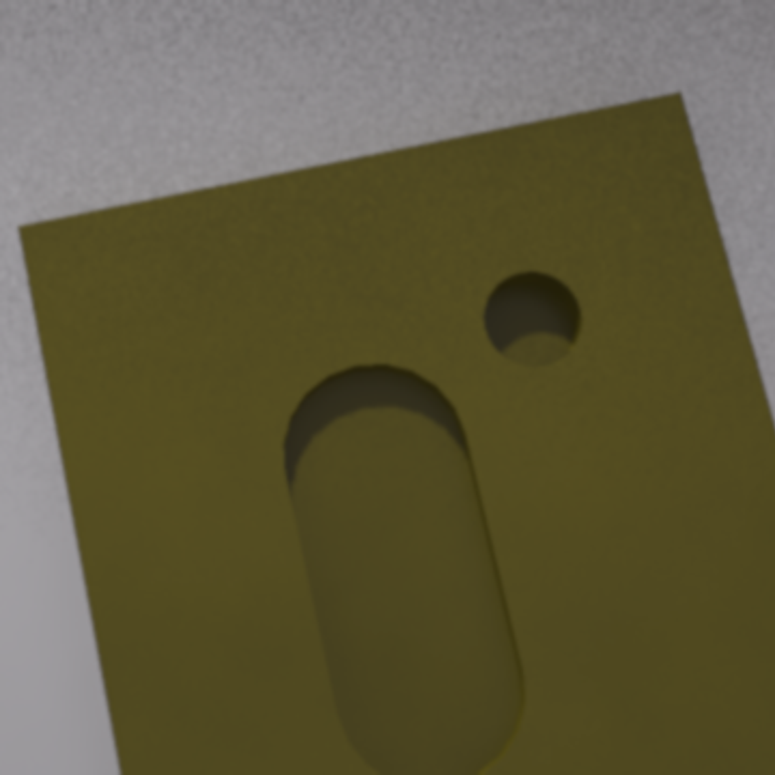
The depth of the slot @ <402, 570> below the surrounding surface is 0.6 centimeters.
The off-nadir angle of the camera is 12 degrees.
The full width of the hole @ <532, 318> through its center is 1.9 centimeters.
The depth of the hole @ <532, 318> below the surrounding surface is 0.8 centimeters.
